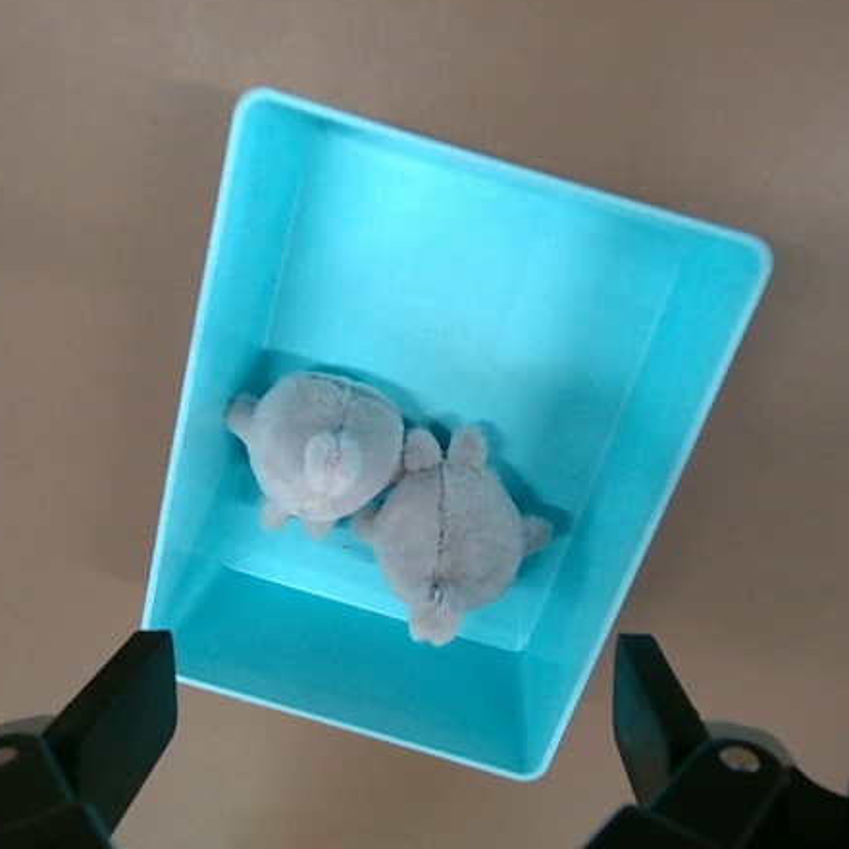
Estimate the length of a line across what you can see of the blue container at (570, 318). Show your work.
Physical size ≈ 24.1 cm
Edges: (187, 373), (658, 517)
Size in pixels = sqrt((658 - 187)^2 + (517 - 373)^2) = 493 px
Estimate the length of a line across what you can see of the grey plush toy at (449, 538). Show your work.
Physical size ≈ 8.9 cm
Edges: (403, 476), (494, 598)
Size in pixels = sqrt((494 - 403)^2 + (598 - 476)^2) = 152 px
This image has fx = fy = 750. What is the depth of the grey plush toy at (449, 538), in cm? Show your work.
Depth = focal length * physical size / size in pixels = 750 * 8.9 / 152 = 43.9 cm
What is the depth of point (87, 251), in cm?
44.4
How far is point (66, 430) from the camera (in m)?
0.485
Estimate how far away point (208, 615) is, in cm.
46.8
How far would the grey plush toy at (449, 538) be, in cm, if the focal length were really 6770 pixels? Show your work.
Depth = focal length * physical size / size in pixels = 6770 * 8.9 / 152 = 396.4 cm
